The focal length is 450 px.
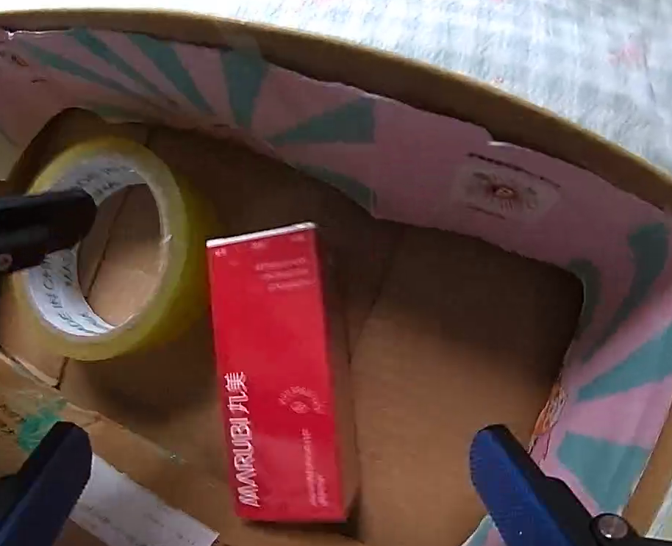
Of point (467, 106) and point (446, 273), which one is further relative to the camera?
point (446, 273)

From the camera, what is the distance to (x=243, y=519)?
0.502ft

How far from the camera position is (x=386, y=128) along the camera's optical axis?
0.116 metres

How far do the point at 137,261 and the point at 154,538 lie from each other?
5.11 inches

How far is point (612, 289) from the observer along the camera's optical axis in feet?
0.455

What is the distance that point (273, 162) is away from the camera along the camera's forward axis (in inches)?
7.61

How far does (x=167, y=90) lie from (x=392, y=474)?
178mm

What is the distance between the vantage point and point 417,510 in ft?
0.551

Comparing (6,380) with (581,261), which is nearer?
(581,261)

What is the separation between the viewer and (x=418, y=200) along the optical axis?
15.5 cm

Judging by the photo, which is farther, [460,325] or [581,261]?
[460,325]

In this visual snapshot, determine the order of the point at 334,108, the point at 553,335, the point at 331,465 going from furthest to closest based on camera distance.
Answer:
1. the point at 553,335
2. the point at 331,465
3. the point at 334,108

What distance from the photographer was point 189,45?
114mm

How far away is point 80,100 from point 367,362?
0.194 metres

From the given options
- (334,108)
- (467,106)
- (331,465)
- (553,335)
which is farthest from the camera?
(553,335)

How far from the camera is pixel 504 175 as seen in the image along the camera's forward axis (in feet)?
0.378

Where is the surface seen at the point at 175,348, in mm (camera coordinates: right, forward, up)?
(-73, 195, -34)

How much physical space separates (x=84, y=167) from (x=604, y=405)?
0.217m

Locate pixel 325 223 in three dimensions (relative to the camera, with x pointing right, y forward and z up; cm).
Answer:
(-0.4, 18.9, 2.1)

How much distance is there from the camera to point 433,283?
7.10 inches

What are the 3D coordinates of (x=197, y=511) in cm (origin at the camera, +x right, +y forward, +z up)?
(-5.0, 14.7, -9.0)

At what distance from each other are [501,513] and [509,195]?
87mm

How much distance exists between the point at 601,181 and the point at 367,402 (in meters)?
0.124
